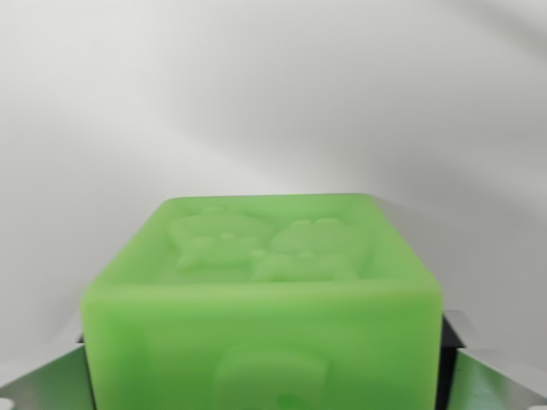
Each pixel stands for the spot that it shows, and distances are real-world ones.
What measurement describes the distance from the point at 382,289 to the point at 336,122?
0.158 ft

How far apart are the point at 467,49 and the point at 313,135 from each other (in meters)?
0.04

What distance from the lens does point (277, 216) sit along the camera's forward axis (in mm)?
105

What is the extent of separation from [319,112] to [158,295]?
5.8cm

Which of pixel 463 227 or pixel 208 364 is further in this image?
pixel 463 227

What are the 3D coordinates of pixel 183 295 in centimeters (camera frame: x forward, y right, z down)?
(6.9, -1.5, 1.4)

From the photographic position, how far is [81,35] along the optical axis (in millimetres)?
98

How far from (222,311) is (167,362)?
0.043 ft

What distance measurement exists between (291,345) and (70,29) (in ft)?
0.28

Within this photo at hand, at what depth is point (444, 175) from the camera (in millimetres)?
108

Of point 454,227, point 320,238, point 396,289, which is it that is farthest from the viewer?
point 454,227

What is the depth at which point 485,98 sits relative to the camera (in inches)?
4.06

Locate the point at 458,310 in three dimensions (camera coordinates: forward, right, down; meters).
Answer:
(0.118, 0.048, 0.028)

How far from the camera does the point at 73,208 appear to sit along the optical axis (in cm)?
11.0

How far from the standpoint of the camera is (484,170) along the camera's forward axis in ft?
0.35

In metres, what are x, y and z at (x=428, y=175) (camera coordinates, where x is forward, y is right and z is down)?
(0.108, 0.037, -0.008)

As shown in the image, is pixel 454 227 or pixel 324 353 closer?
pixel 324 353

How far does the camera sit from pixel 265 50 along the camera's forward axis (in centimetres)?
10.0

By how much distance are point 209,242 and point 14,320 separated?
0.07 meters

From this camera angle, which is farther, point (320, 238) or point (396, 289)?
point (320, 238)

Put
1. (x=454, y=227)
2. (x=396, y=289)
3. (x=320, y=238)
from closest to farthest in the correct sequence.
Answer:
1. (x=396, y=289)
2. (x=320, y=238)
3. (x=454, y=227)

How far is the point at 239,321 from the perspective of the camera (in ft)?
0.23

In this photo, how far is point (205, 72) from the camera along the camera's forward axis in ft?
0.33
